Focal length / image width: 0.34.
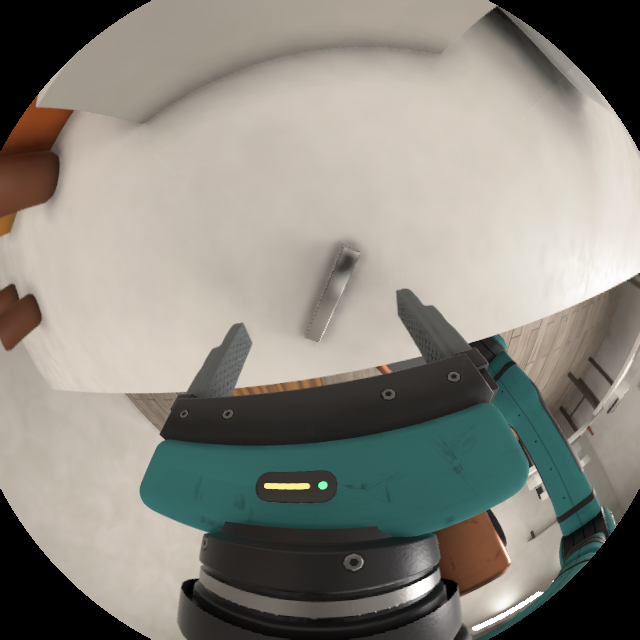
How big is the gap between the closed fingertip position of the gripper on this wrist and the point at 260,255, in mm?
71

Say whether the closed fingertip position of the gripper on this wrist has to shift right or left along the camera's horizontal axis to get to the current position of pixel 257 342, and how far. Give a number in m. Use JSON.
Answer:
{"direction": "left", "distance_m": 0.061}

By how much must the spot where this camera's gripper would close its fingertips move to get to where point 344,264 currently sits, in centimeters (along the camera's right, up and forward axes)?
(1.9, 4.1, 0.9)

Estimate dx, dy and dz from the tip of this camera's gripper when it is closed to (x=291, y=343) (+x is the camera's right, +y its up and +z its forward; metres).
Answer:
(-0.027, -0.024, 0.055)

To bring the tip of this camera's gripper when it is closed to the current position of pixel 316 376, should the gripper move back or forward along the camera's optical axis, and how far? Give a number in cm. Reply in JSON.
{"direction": "forward", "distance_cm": 7.7}

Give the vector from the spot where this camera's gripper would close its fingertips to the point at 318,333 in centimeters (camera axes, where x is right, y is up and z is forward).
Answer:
(-0.1, -1.3, 4.0)

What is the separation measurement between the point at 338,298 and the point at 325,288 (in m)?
0.01

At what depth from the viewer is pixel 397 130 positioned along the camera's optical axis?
114mm

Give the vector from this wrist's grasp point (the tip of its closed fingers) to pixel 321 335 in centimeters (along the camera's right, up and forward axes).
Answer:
(0.2, -1.5, 4.1)

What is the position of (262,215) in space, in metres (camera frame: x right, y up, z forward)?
(-0.044, 0.080, 0.150)

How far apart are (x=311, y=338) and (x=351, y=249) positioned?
0.280ft

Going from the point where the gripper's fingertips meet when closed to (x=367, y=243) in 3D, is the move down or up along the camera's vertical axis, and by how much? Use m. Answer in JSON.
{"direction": "up", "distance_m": 0.059}

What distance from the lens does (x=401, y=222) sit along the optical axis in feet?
0.50

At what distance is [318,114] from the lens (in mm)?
109

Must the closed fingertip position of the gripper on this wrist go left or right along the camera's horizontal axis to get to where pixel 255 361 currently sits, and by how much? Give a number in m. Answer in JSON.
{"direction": "left", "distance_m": 0.068}

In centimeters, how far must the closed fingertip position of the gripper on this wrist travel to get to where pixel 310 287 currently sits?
3.8

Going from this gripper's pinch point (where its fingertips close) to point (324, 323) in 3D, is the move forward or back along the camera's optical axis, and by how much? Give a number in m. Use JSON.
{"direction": "forward", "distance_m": 0.035}

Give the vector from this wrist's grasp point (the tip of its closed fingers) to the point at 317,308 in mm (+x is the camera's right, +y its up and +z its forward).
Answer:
(-2, 8, 28)

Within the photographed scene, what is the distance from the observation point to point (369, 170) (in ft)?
0.43

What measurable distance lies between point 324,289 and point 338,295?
0.01 meters
